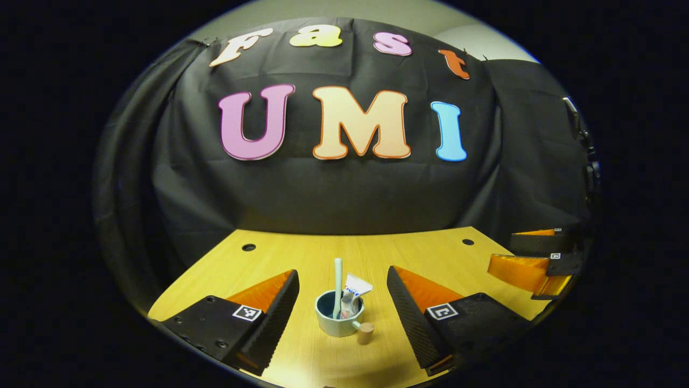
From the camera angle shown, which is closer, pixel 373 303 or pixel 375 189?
pixel 373 303

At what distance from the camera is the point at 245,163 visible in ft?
1.676

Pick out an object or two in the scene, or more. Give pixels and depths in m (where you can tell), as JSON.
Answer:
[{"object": "yellow wood-grain desktop", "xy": [430, 254], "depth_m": 0.504}, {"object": "pale blue-green ceramic cup", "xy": [337, 323]}, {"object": "white toothpaste tube", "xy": [352, 293]}, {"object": "small round tan cork-like coaster", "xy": [365, 332]}]

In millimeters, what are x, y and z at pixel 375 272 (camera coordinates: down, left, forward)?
(228, -83, 417)

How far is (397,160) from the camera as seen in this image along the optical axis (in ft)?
1.895

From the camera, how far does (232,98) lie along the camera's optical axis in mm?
425

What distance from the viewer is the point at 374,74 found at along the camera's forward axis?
489 millimetres

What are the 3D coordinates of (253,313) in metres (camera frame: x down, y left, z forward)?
(0.069, 0.048, 0.061)

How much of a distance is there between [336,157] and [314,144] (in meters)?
0.086

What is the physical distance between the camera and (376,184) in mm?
593

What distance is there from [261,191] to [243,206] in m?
0.106

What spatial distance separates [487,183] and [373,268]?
26.53 inches

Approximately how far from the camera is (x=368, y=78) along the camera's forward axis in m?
0.491

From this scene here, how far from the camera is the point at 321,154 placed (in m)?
0.539

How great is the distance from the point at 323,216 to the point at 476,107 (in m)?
0.886

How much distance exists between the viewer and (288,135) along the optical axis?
1.657ft

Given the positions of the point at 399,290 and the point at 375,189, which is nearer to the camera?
the point at 399,290

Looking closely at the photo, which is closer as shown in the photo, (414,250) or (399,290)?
(399,290)
